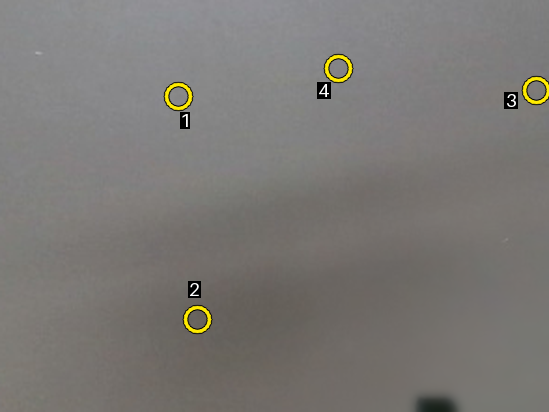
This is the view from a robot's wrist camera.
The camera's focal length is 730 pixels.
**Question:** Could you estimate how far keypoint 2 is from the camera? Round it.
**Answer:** 59 cm.

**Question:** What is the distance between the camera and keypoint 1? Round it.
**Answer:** 55 cm.

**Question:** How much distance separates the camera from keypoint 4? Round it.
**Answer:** 55 cm.

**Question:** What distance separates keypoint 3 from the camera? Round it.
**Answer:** 55 cm.

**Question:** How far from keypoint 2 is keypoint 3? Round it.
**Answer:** 32 cm.

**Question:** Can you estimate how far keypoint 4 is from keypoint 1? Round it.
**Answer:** 12 cm.

